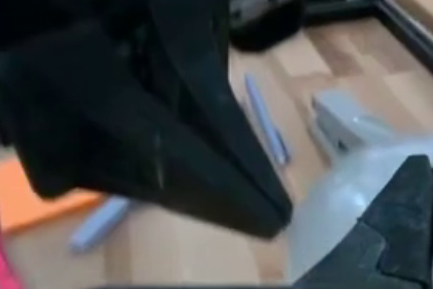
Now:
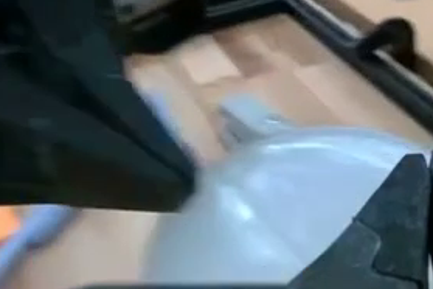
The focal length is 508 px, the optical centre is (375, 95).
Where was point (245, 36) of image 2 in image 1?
[338, 36]
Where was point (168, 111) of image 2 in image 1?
[262, 97]
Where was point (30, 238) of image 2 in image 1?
hidden
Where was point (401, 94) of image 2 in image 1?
out of view
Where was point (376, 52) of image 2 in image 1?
out of view
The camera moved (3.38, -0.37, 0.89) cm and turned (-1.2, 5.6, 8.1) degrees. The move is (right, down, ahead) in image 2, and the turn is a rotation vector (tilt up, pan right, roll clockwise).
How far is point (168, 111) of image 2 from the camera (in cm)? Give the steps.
In image 1: (262, 97)
Lens distortion: small
Corrected for the turn = (262, 97) rotated by (1.2, -5.6, -8.1) degrees = (209, 106)
Disparity in x = 209 - 168 = 41 px
Pixels from centre = 209 - 375 = -166 px
Depth = (focal length * move right - pixels from centre * move ahead) / disparity = (508 * 3.38 - (-166) * 0.89) / 41 = (1717.04 - (-147.74)) / 41 = 1864.78 / 41 = 45.5 cm
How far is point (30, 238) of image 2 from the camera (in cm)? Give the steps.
In image 1: hidden, so can't triangulate
Estimated depth ≈ 32.5 cm
